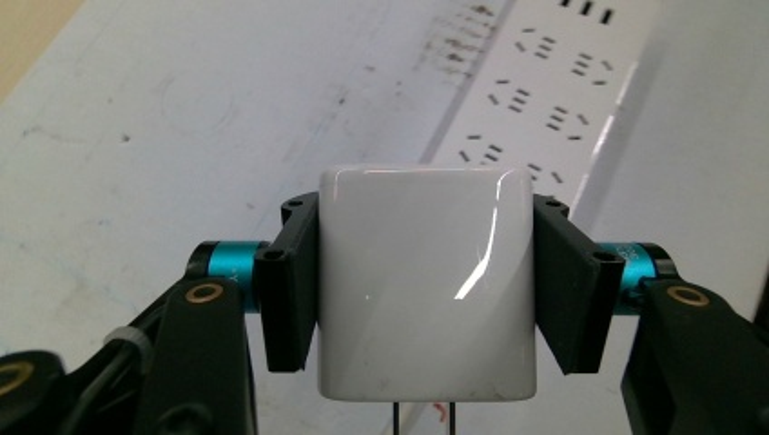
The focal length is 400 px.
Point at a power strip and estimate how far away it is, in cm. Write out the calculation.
Position in the image: (552, 82)
Edge pixels: (486, 56), (614, 111)
Size in pixels = √((614 − 486)² + (111 − 56)²) = 139 px
Real size ≈ 8.5 cm
Depth = focal length × real size / size in pixels = 400 × 8.5 / 139 = 24.5 cm
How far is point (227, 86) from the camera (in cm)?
27.4
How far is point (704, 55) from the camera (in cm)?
28.0
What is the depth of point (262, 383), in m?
0.23
